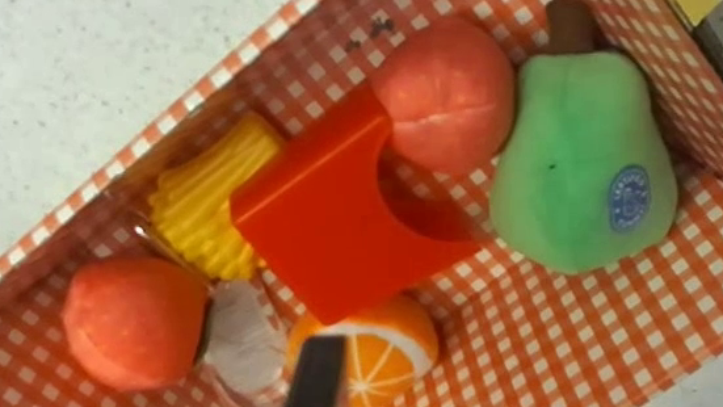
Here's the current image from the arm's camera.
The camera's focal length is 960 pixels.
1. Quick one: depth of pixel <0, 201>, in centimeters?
approximately 39.9 cm
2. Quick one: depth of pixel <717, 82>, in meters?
approximately 0.279 m
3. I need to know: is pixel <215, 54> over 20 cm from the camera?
yep
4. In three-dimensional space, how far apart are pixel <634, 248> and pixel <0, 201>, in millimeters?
approximately 251 mm
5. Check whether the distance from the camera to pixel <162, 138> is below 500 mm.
yep
